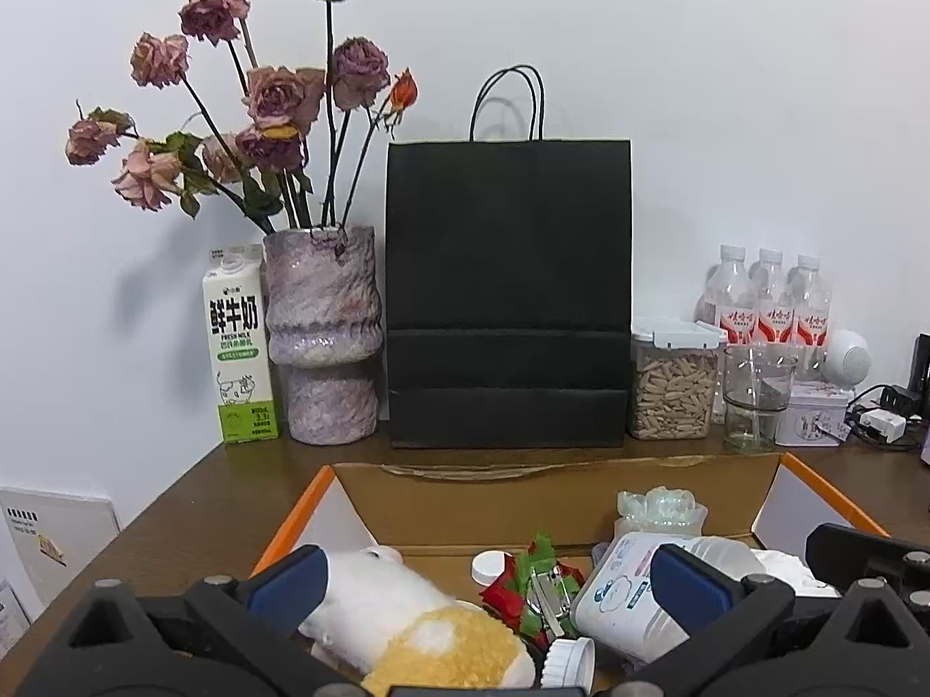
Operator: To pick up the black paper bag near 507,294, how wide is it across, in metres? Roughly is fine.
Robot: About 0.25 m across.
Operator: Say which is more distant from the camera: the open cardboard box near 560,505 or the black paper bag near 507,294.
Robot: The black paper bag lies farther out.
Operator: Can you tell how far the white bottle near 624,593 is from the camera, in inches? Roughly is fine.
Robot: Looks like 9 in.
